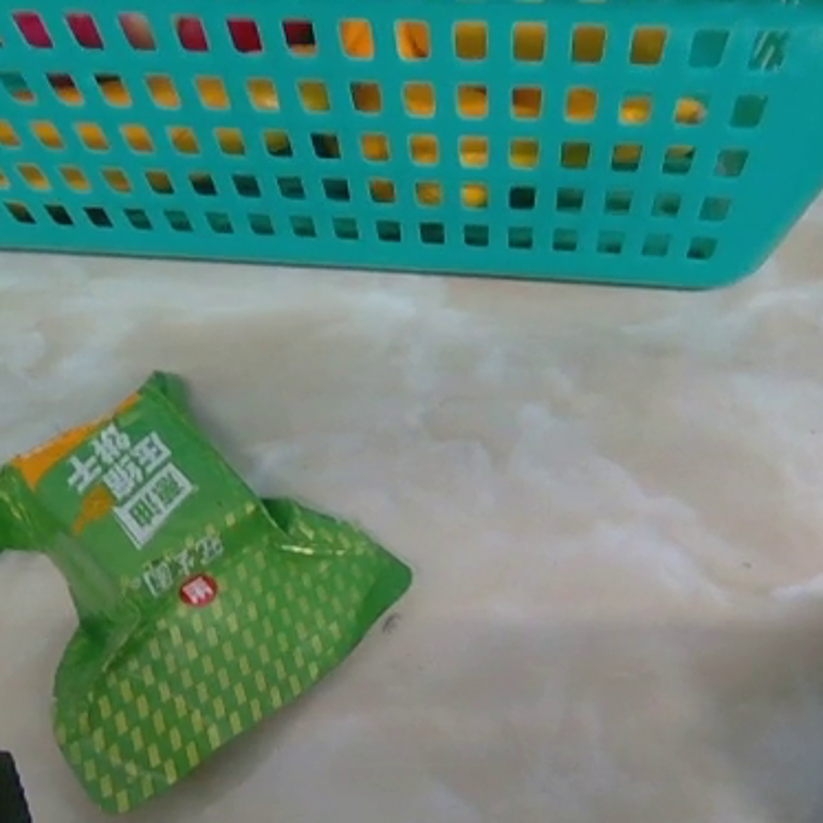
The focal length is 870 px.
With the picture turned half a revolution, where would the gripper lie relative to the green wrapper at (168, 590), right or left?
left

Hand placement for shoving the green wrapper at (168, 590) away from the gripper: right or left side of it, from the camera's view?
right

